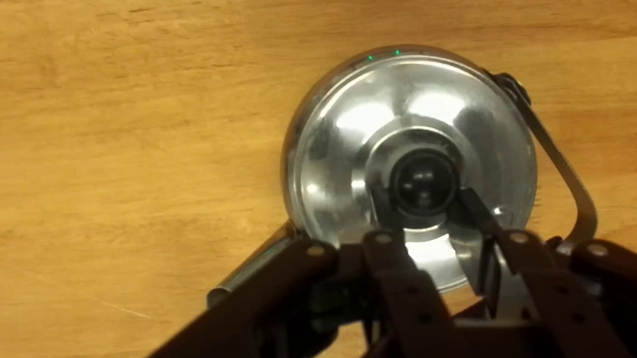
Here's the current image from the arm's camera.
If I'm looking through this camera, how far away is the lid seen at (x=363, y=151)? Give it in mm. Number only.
178
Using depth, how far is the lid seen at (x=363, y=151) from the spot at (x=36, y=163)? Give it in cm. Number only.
20
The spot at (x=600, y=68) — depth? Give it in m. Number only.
0.25
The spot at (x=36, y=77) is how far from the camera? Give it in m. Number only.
0.27
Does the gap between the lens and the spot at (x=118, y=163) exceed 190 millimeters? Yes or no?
yes
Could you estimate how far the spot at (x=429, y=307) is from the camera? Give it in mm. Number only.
92
